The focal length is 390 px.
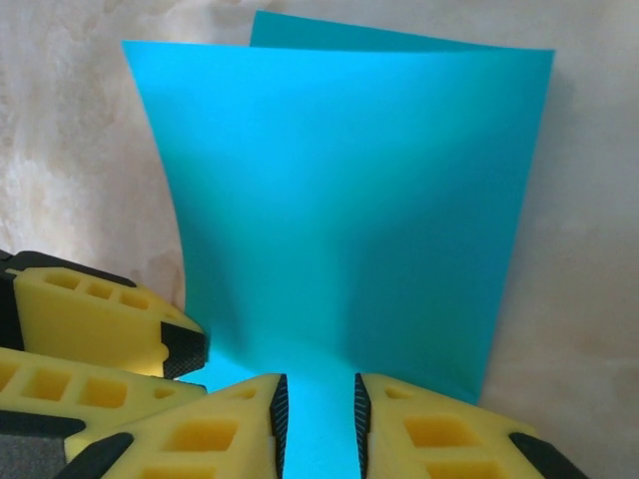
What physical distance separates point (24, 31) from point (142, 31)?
0.435ft

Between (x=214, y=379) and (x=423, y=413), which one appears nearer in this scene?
(x=423, y=413)

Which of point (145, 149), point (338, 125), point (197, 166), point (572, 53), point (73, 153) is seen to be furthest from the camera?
point (73, 153)

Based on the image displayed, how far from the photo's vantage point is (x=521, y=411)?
77 millimetres

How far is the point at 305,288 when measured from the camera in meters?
0.11

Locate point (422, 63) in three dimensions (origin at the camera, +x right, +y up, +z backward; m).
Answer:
(0.021, 0.037, -0.080)

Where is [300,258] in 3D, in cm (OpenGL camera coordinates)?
(-0.5, -0.4, -10.9)

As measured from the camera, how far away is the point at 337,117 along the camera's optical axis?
0.10 meters

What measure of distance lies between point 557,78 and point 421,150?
27 mm

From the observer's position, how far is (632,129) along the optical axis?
2.46 inches

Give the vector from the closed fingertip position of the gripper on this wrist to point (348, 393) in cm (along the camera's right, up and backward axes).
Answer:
(0.7, -0.5, -1.2)

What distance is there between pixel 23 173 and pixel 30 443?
0.24m

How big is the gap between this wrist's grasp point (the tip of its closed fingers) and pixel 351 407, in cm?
1.6

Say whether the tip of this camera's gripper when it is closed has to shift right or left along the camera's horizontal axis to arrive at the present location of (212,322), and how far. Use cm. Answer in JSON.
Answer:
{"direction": "left", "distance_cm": 3.9}

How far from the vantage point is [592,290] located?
0.223ft

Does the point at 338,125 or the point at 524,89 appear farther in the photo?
the point at 338,125

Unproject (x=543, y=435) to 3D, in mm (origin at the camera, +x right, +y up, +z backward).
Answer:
(43, -37, -75)

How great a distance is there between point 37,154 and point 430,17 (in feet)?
0.80

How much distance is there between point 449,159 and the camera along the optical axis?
80 millimetres

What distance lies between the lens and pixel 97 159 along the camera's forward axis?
0.596 ft

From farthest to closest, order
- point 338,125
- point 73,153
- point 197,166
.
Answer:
point 73,153 → point 197,166 → point 338,125

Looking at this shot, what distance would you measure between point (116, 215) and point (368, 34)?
0.455 ft

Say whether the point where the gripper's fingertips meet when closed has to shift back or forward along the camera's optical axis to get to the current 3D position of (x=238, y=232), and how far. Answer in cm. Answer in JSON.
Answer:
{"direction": "forward", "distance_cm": 3.1}

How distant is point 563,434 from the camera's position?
0.07m

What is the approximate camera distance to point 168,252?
0.497 ft

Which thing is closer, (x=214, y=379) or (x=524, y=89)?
(x=524, y=89)
